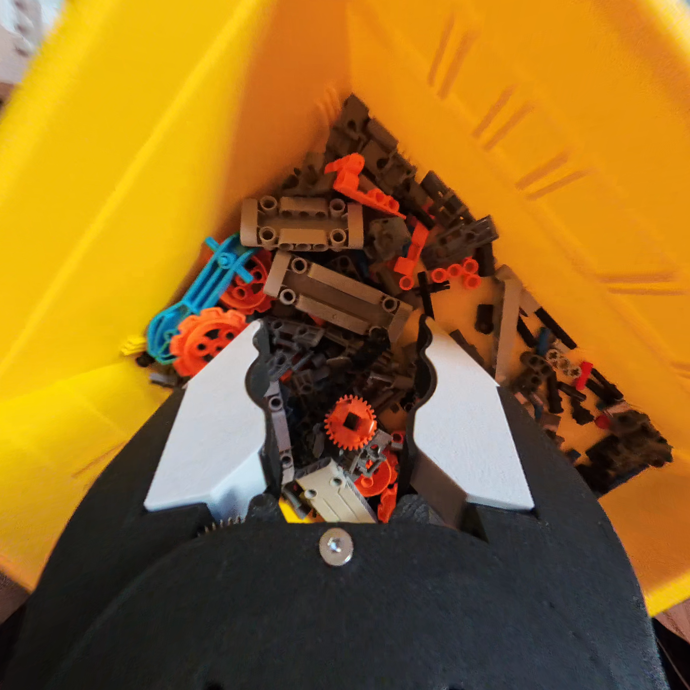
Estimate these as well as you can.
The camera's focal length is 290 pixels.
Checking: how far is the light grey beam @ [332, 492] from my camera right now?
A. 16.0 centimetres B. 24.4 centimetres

A

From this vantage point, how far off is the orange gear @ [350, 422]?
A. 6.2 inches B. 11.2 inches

A

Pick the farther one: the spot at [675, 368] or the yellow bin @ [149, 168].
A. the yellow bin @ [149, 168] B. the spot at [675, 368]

B

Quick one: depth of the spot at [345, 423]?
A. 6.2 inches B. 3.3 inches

A

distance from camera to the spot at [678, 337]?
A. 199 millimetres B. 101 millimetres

B

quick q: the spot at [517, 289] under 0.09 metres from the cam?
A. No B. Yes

A

